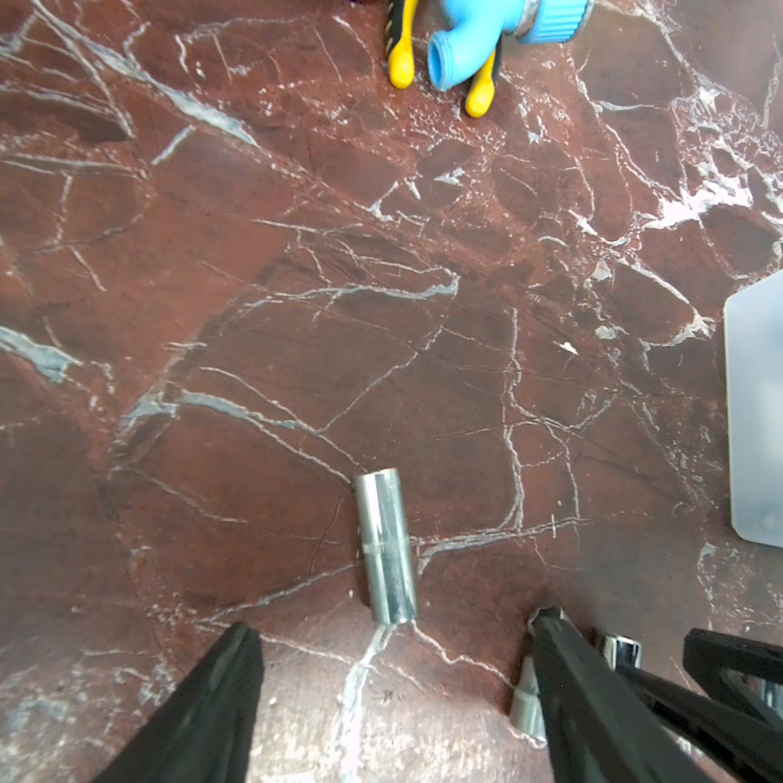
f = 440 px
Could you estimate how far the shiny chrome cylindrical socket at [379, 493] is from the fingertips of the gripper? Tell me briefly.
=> 6.0 cm.
